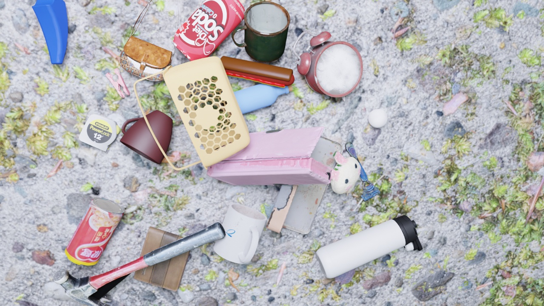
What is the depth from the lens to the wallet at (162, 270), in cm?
82.9
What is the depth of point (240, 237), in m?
0.754
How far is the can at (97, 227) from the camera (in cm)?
77.9
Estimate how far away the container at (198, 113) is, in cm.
70.8
